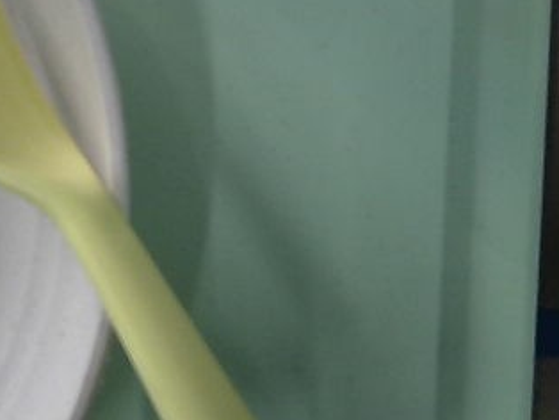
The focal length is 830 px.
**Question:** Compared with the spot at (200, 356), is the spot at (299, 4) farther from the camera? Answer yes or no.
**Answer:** Yes.

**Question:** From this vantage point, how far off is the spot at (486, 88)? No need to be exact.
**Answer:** 0.17 m.

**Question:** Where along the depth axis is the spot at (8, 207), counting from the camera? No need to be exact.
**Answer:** 0.15 m.

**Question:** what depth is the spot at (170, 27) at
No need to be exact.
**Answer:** 0.16 m.

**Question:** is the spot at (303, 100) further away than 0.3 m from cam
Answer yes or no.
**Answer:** No.

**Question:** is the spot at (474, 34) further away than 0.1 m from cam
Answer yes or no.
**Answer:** Yes.

